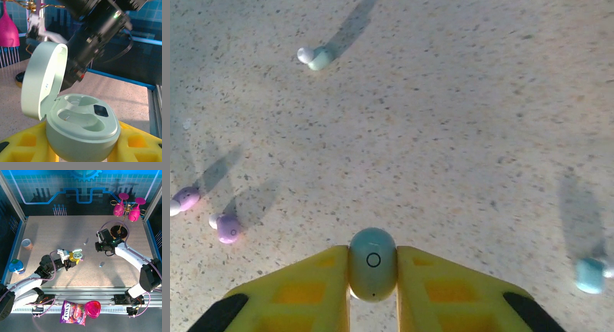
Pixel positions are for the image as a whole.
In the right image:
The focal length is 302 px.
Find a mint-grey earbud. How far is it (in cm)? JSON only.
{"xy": [372, 259], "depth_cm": 8.5}
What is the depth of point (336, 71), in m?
0.243
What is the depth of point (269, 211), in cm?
23.5
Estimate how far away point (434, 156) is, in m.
0.223
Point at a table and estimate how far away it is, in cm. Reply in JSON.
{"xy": [468, 117], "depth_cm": 22.4}
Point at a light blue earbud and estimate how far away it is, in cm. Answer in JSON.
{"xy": [590, 274], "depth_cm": 18.9}
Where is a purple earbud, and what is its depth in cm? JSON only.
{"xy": [182, 201], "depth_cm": 23.1}
